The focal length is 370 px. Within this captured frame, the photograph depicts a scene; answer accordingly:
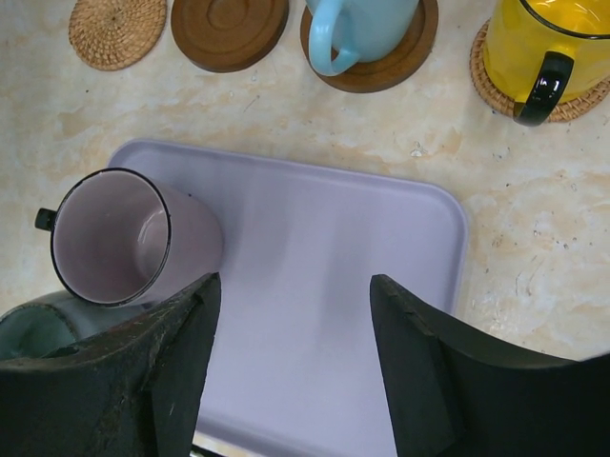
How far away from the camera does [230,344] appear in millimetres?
296

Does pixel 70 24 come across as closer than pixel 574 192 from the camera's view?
No

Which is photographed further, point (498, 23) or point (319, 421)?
point (319, 421)

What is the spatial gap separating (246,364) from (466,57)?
0.960 feet

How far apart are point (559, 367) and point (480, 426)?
26mm

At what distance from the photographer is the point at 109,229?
281 mm

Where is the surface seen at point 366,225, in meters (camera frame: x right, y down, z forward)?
(0.047, -0.005, 0.284)

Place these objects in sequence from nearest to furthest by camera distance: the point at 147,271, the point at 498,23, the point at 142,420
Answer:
the point at 142,420 → the point at 498,23 → the point at 147,271

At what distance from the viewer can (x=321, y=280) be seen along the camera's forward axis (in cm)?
28.6

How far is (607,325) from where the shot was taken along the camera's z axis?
0.798 feet

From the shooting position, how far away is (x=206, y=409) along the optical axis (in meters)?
0.294

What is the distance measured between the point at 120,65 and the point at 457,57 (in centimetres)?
30.1

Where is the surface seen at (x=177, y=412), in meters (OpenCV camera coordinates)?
(-0.034, 0.049, 0.100)

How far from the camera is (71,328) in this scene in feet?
0.752

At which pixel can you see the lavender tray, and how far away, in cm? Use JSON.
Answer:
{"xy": [348, 262], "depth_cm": 28.4}

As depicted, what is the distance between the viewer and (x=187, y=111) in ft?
1.095

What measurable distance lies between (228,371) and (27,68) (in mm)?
371

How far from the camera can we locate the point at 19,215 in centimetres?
36.1
